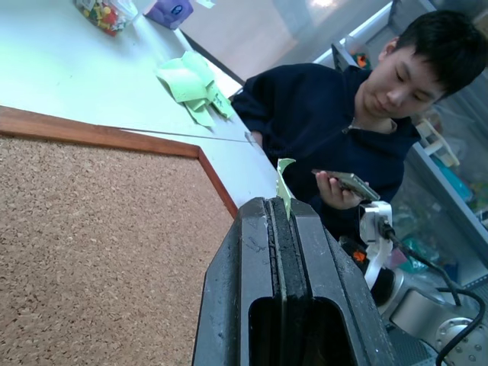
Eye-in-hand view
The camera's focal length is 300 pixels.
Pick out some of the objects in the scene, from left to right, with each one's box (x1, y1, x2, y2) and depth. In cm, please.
1. cork board: [0, 136, 233, 366]; 16.1 cm
2. green sticky note: [156, 69, 207, 102]; 42.8 cm
3. green sticky note: [181, 51, 214, 86]; 49.0 cm
4. green sticky note: [185, 102, 215, 127]; 45.4 cm
5. green sticky note: [207, 82, 235, 118]; 56.4 cm

